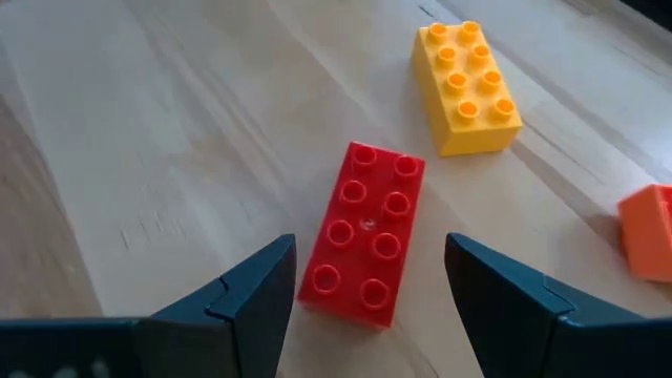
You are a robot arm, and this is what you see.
If this photo were flipped top-to-bottom, would the yellow block near (x=466, y=72) appear to the right or left of the orange block near (x=647, y=230)? Left.
One statement says the yellow block near (x=466, y=72) is right of the image centre; another says it is left. Which should be accepted, the first or the second? The first.
From the camera's view, the space between the red block near (x=365, y=233) and the orange block near (x=647, y=230) lies on which side of the orange block near (x=647, y=230), right or left? Left.
